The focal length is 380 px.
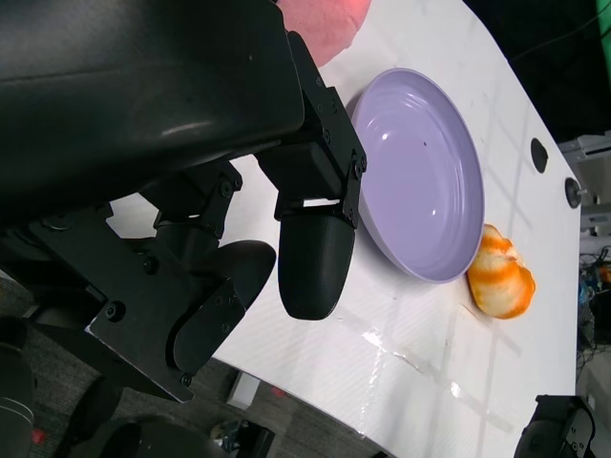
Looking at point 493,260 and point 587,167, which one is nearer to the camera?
point 493,260

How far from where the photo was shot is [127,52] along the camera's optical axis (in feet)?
0.198

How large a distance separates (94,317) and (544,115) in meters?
1.039

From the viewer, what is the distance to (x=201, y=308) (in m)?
0.096

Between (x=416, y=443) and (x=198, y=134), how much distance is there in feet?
1.154

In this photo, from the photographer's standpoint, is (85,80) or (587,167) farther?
(587,167)

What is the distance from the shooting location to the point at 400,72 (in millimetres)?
344

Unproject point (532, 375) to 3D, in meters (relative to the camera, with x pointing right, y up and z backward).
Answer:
(0.291, -0.193, -0.492)

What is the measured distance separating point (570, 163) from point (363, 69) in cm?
85.4

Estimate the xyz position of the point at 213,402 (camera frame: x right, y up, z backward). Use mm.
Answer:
(-228, -407, -884)

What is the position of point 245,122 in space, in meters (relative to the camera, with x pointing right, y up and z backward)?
(-0.013, 0.022, -0.078)

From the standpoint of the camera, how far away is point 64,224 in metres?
0.069

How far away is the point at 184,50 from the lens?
0.067 metres

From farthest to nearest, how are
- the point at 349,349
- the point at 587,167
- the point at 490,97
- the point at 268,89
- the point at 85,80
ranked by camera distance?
the point at 587,167
the point at 490,97
the point at 349,349
the point at 268,89
the point at 85,80

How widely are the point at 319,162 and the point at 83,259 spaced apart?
0.072 m

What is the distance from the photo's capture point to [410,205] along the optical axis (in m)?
0.362

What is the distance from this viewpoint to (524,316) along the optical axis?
0.500 meters

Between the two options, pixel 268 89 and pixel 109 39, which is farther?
pixel 268 89

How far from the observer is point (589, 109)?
833 millimetres

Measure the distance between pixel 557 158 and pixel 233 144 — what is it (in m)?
0.748

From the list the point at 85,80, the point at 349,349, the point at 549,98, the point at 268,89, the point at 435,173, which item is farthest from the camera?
the point at 549,98

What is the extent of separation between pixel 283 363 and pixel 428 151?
0.261 meters

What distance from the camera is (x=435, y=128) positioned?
0.398 metres
